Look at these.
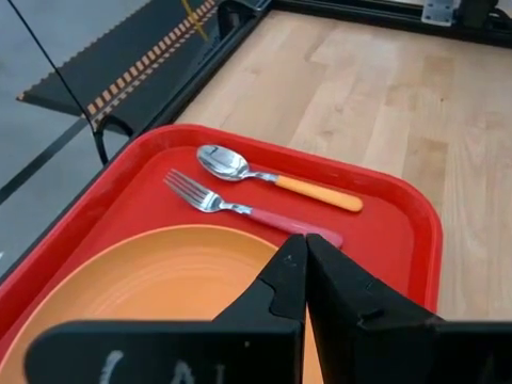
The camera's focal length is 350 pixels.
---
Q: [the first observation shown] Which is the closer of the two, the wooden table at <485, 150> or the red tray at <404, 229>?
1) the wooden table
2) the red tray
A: 2)
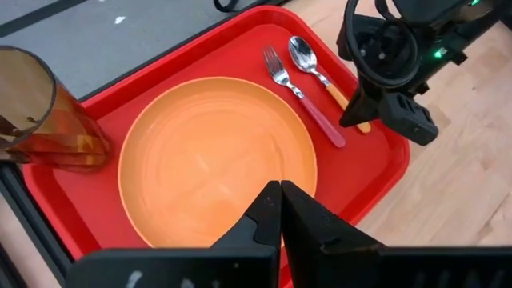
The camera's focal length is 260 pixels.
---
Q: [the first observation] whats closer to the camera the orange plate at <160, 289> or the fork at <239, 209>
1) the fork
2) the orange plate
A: 2)
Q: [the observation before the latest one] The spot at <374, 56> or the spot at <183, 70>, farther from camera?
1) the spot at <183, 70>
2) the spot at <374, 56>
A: 1)
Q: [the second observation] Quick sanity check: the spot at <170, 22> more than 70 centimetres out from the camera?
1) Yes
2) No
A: 1)
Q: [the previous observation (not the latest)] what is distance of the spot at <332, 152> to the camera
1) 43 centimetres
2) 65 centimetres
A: 1)
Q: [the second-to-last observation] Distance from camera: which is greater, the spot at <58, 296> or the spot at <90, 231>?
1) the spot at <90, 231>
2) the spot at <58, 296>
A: 1)
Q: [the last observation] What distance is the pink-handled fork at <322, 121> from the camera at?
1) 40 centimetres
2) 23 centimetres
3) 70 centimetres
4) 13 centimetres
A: 1)
